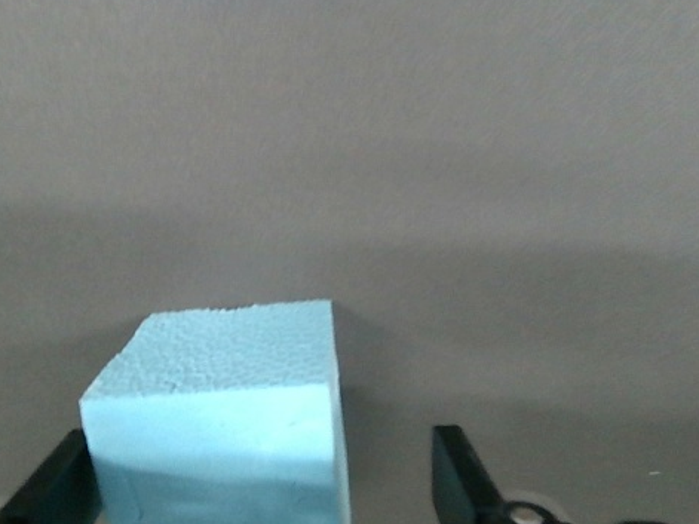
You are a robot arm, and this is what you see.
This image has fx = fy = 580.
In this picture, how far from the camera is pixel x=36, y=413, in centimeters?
18.6 centimeters
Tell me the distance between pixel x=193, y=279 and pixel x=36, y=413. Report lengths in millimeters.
73 millimeters
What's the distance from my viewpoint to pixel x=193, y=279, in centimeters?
17.8 centimeters
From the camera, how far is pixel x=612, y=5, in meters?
0.165 meters
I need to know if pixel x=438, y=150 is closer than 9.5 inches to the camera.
yes
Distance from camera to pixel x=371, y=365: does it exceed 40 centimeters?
no
